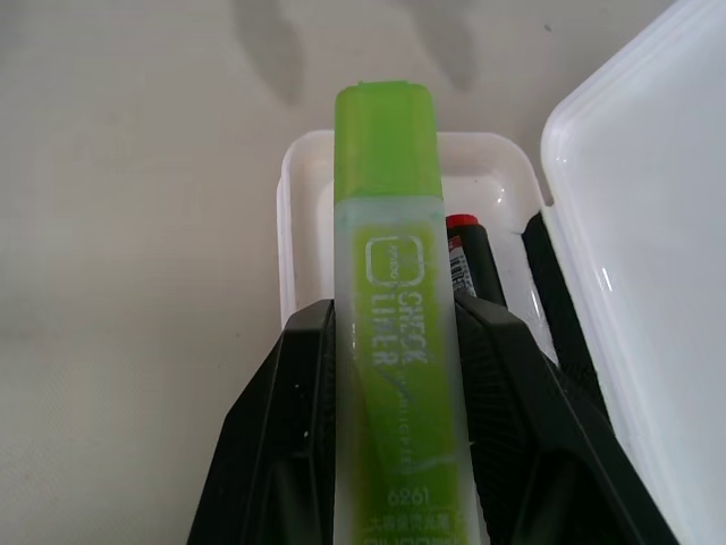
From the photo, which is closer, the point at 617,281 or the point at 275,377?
the point at 275,377

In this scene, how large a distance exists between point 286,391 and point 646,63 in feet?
0.43

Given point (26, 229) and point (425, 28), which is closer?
point (26, 229)

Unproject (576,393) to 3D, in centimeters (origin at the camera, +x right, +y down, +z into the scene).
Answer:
(3.1, 1.7, 6.3)

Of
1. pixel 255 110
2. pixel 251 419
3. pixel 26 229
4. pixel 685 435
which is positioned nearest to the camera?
pixel 251 419

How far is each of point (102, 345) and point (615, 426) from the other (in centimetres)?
14.7

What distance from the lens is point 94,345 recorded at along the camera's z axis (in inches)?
5.04

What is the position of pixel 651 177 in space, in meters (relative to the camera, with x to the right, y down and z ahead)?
(0.082, -0.027, 0.124)

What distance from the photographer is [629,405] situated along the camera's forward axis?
124 millimetres

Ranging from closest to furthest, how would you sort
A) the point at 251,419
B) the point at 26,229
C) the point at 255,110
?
the point at 251,419 → the point at 26,229 → the point at 255,110

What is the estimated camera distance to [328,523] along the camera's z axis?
0.07 metres

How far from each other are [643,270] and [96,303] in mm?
158

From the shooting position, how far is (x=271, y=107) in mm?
171

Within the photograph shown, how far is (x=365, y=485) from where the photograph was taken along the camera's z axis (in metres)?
0.07

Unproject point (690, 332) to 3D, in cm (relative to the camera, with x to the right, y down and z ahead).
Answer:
(8.5, 1.5, 11.3)

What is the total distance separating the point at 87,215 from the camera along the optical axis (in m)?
0.14

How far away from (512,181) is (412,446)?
0.377 feet

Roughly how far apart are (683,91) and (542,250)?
0.06 meters

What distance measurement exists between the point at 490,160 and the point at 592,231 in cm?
4.3

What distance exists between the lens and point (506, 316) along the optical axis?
79 millimetres

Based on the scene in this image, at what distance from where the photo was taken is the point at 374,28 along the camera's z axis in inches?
7.74

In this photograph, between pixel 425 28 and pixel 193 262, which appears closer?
pixel 193 262

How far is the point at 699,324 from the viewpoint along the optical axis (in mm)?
112
